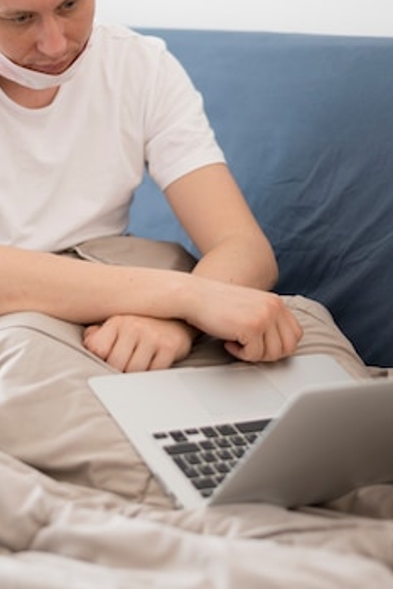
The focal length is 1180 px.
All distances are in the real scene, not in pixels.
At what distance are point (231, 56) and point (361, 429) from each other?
1.11m

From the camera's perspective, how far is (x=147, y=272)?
1385 mm

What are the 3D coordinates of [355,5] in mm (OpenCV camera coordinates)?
(269, -489, 1993)

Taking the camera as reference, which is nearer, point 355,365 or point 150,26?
point 355,365

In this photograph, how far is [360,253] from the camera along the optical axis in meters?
1.69

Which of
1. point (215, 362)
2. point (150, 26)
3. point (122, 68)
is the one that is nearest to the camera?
point (215, 362)

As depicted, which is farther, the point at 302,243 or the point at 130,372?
the point at 302,243

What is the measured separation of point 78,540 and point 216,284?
0.48 metres

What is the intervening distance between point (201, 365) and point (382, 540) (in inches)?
17.7

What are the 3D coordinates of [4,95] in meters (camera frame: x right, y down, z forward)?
(-0.25, -0.26, 1.54)

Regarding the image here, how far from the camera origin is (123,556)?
36.6 inches

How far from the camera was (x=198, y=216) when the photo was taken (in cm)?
162

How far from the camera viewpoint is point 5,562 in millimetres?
911

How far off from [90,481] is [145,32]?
1269 millimetres

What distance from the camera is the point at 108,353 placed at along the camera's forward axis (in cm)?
130

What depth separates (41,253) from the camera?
1368 mm

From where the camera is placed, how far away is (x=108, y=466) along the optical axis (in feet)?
3.66

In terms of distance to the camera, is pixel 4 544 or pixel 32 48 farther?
pixel 32 48

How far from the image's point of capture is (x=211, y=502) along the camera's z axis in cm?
102

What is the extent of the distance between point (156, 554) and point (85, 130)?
821 mm

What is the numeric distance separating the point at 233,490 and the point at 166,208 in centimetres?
102

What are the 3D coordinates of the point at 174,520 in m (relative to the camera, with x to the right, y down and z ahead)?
(-0.02, 0.19, 1.01)

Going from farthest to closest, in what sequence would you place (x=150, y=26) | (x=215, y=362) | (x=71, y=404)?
(x=150, y=26) → (x=215, y=362) → (x=71, y=404)
